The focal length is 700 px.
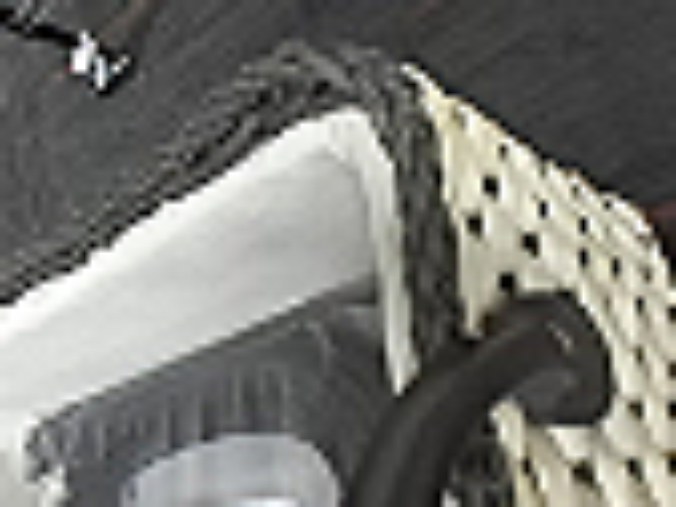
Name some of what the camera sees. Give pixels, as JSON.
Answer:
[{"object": "basket", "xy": [647, 406]}]

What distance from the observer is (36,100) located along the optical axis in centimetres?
122.7

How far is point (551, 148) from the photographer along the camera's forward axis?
0.771 m

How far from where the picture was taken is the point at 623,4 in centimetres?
74.4

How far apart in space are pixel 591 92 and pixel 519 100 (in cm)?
6.9

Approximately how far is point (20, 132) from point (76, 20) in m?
0.235

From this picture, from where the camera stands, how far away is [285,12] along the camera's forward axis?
3.122 feet

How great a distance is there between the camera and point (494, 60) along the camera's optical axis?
805 millimetres

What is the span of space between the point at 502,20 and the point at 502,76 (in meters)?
0.060

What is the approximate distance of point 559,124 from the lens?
2.521ft

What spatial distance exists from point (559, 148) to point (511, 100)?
0.243ft

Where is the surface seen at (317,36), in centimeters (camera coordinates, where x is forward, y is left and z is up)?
(92.0, 2.9, 27.6)

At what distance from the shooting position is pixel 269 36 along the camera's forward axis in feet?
3.149

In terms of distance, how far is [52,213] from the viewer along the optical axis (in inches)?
46.70

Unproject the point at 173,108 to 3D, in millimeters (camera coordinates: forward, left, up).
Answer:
(1047, 249, 219)
